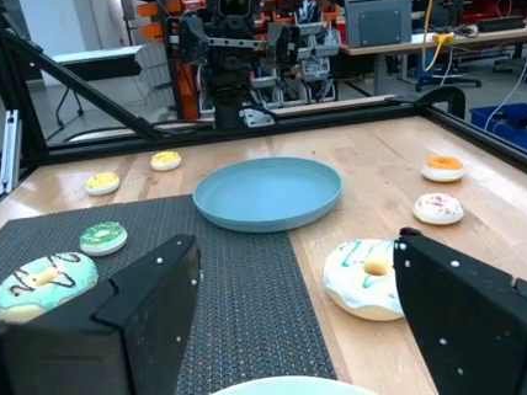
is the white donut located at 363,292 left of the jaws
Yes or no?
no

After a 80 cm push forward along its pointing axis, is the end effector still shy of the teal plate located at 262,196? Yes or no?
no

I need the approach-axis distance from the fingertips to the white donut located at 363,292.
approximately 0.149 m

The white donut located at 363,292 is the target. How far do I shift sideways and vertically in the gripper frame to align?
0.065 m right / 0.127 m down

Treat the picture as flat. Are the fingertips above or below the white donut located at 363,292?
above

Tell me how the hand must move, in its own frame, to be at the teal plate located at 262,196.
0.008 m left / 0.145 m down / 0.369 m forward

